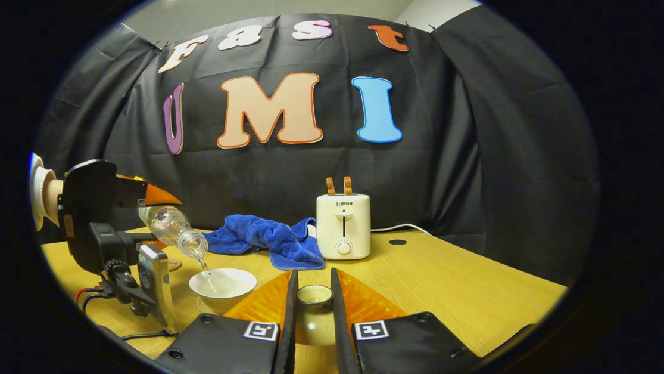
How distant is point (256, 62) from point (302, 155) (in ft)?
1.825

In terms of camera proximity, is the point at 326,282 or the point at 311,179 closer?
the point at 326,282

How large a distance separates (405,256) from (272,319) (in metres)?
0.442

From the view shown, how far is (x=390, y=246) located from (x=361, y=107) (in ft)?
1.843

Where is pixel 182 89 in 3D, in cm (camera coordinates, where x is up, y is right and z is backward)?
(50.9, -65.7, -56.2)

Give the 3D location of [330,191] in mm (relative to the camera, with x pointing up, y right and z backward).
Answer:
(-13, -3, -528)

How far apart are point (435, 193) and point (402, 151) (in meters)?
0.218

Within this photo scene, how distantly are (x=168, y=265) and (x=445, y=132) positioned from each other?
99.6 centimetres

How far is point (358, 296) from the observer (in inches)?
3.87

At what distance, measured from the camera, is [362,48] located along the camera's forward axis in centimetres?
68.7

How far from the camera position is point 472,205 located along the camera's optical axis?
610 mm

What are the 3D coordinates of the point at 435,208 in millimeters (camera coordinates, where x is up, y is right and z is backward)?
(-91, 396, -661)

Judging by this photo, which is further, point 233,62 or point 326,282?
point 233,62

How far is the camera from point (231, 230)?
0.485 m

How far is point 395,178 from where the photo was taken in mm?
668

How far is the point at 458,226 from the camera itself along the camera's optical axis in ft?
2.104

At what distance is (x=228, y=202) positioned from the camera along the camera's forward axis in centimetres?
66.0

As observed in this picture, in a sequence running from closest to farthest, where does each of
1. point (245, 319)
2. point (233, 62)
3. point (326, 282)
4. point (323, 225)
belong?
point (245, 319) → point (326, 282) → point (323, 225) → point (233, 62)

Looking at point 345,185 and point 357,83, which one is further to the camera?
point 357,83

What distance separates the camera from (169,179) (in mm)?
619

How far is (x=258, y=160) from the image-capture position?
653 mm

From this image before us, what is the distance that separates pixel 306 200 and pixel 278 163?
18.1cm

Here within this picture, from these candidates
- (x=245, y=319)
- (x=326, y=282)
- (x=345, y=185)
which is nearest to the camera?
(x=245, y=319)
